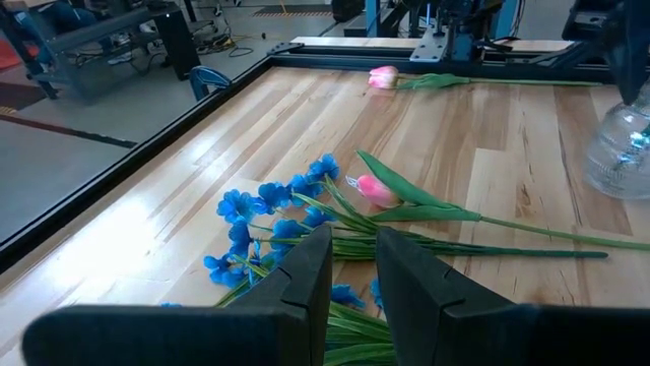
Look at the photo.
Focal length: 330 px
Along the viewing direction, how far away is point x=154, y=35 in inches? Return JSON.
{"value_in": 136.9}
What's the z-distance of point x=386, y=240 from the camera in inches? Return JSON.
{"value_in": 3.6}
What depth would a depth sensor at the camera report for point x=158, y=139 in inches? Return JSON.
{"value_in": 18.8}
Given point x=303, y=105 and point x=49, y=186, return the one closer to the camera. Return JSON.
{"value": "point x=303, y=105"}
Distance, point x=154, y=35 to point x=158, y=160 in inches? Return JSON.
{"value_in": 148.2}
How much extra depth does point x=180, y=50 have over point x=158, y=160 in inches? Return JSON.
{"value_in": 101.4}
